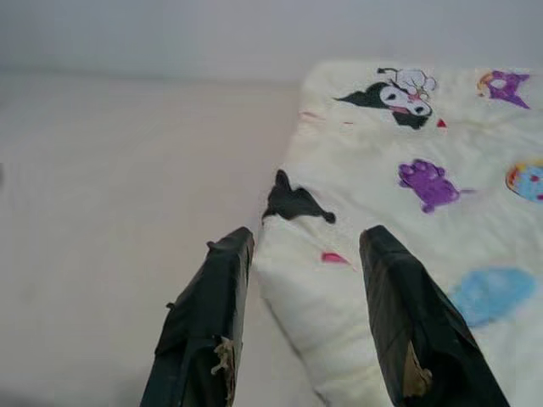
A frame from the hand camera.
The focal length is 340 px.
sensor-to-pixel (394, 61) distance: 846mm
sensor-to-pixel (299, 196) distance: 533mm
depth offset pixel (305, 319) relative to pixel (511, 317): 78mm
